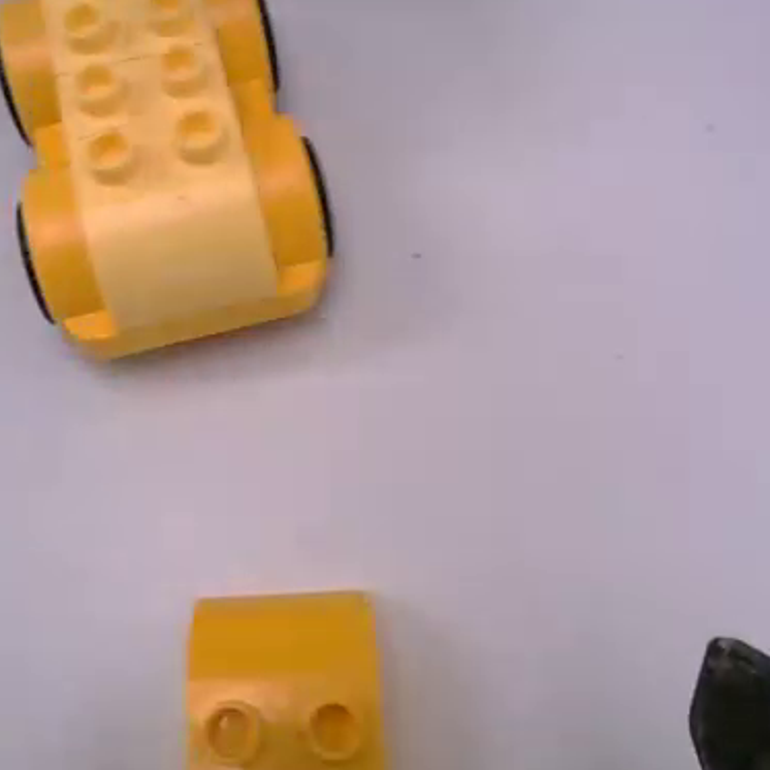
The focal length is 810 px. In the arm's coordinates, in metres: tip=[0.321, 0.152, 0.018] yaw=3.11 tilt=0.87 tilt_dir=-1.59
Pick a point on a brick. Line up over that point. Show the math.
Brick: at (287, 744)
Where the gripper would land: (305, 703)
Error right in the image ~ -0.003 m
Error up in the image ~ -0.006 m
Image right, in the arm's axes = (cos(yaw), sin(yaw)) = (cos(3.11), sin(3.11)) = (-1.000, 0.032)
Image up, in the arm's axes = (-sin(yaw), cos(yaw)) = (-0.032, -1.000)
Move = error right * image right + error up * image up = -0.003 * (-1.000, 0.032) + (-0.006) * (-0.032, -1.000) = (0.003, 0.006) m
Target = tip + move = (0.321, 0.152) + (0.003, 0.006) = (0.324, 0.158) m
Length of the move = sqrt(0.003**2 + 0.006**2) = 0.007 m
Lined up before the move (within 0.02 m)? 0.007 < 0.02, so yes
